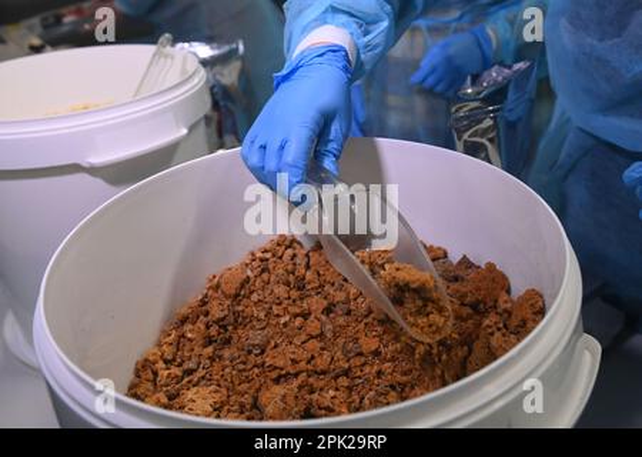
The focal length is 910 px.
### What's the spatial distance between the blue nitrile glove located at (303,117) and the white sleeve cuff located at (328,37)? Round it.
Around 5 in.

